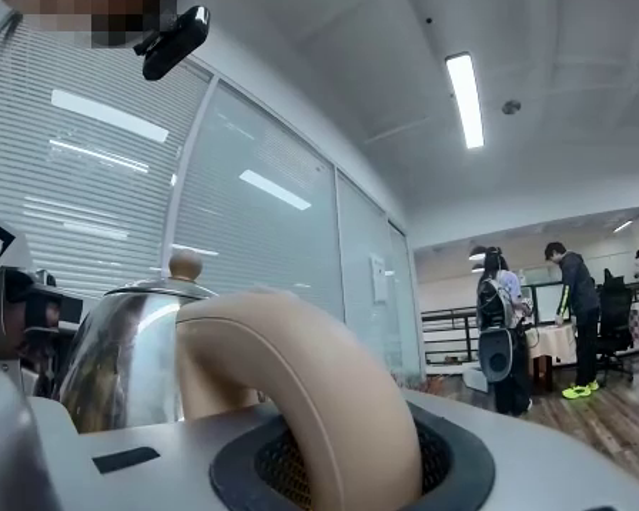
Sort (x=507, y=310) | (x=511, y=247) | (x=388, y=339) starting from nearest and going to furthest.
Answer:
(x=507, y=310) < (x=388, y=339) < (x=511, y=247)

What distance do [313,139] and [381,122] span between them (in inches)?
64.54

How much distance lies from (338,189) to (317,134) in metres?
0.490

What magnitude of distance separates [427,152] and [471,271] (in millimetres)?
3620

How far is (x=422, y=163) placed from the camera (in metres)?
3.321

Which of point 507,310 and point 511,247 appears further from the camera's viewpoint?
point 511,247

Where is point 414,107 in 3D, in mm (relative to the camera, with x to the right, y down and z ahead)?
(1162, -1991, 2414)

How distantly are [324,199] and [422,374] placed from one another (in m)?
2.922

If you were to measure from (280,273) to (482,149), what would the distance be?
377.0 centimetres

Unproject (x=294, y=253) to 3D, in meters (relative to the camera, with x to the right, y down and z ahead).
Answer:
(-0.141, -0.013, 1.232)

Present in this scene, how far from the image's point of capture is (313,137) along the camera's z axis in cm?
165.1

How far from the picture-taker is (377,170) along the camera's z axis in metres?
2.722

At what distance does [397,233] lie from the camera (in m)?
2.954

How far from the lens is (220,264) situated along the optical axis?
87.7 centimetres

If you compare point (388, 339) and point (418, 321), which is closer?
point (388, 339)

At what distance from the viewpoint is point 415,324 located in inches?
113.92

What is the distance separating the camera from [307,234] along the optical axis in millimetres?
1360

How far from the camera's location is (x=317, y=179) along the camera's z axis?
1.578m

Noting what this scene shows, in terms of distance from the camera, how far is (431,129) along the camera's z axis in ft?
8.810

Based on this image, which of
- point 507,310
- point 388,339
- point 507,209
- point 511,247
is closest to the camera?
point 507,310

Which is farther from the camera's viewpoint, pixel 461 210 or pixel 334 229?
pixel 461 210

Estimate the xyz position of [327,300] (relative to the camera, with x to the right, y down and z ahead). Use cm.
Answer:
(4.7, 28.7, 135.8)

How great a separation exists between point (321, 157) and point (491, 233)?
2.804 metres
